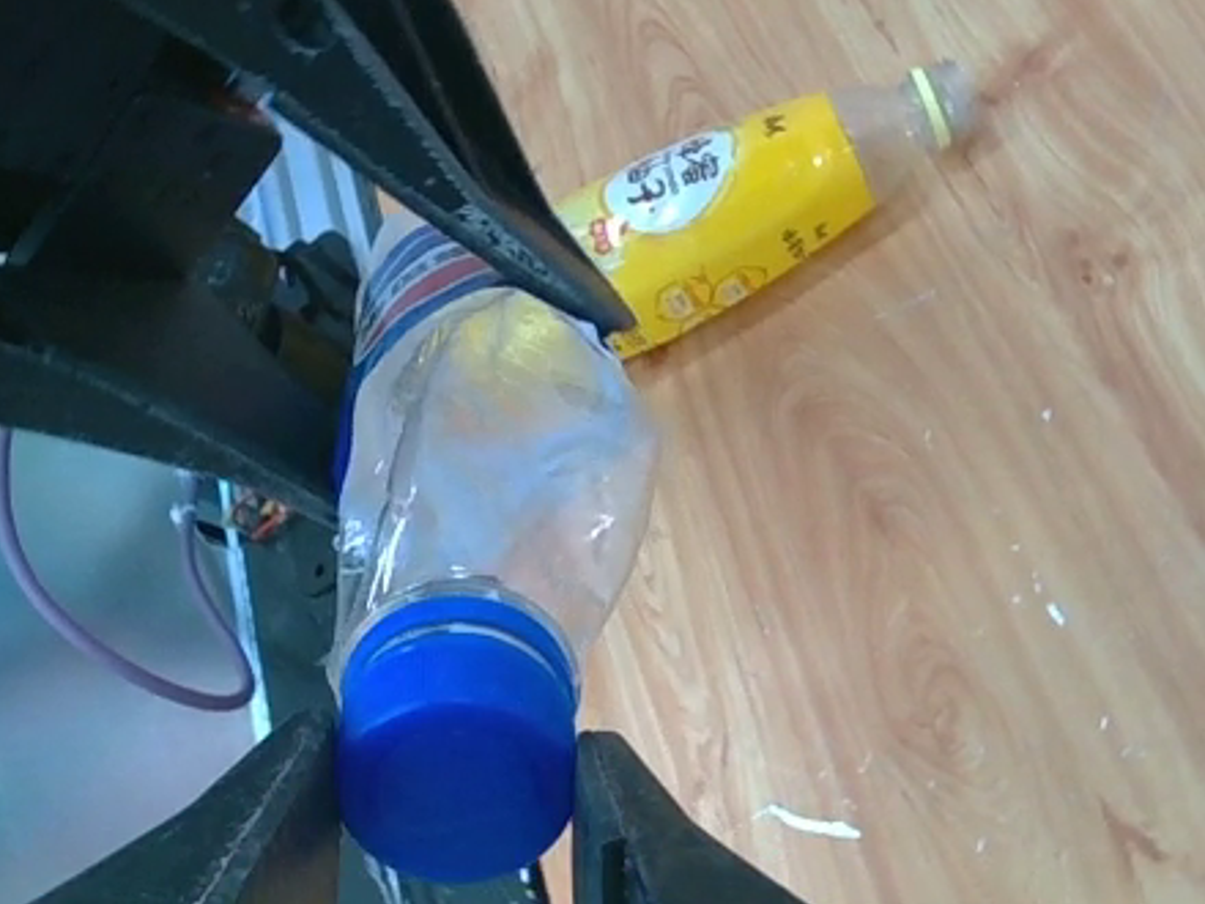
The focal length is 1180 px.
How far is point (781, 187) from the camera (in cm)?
43.3
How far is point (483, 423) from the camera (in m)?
0.181
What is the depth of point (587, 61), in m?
0.566
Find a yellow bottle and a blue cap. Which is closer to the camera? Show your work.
Yellow bottle: at (705, 223), depth: about 44.1 cm
Blue cap: at (461, 691), depth: about 13.3 cm
Comparison: 13.3 < 44.1
Closer to the camera: blue cap
